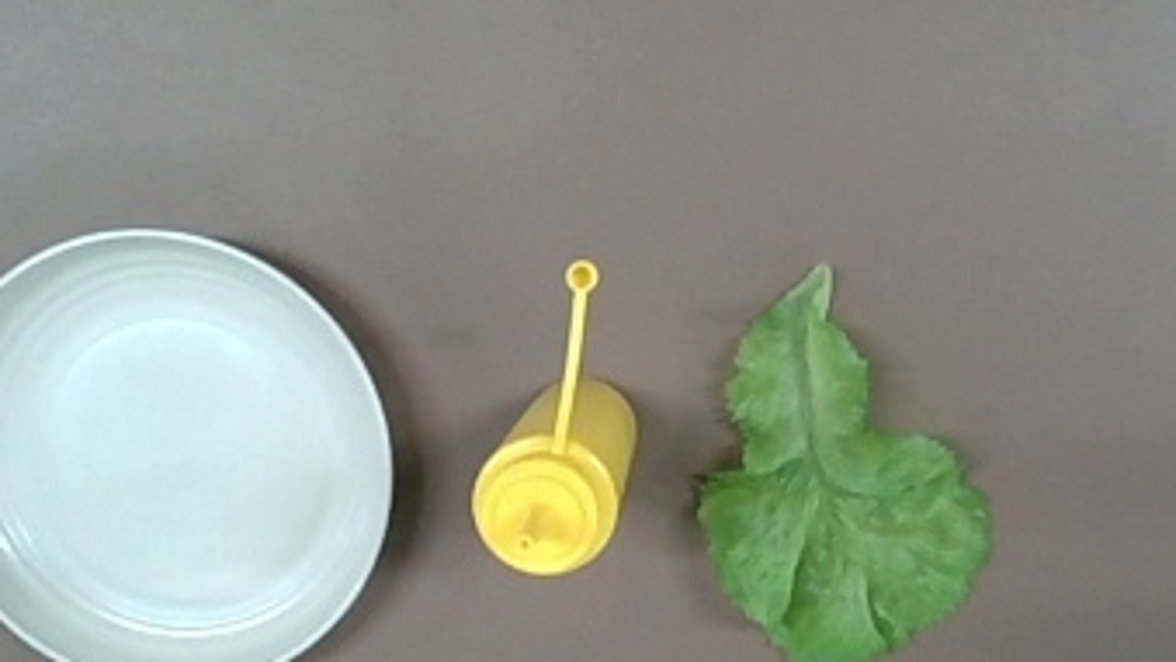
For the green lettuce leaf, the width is 3.7 inches.
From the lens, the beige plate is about 23.0 inches away.
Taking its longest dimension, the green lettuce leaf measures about 5.6 inches.
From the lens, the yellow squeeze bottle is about 16.9 inches away.
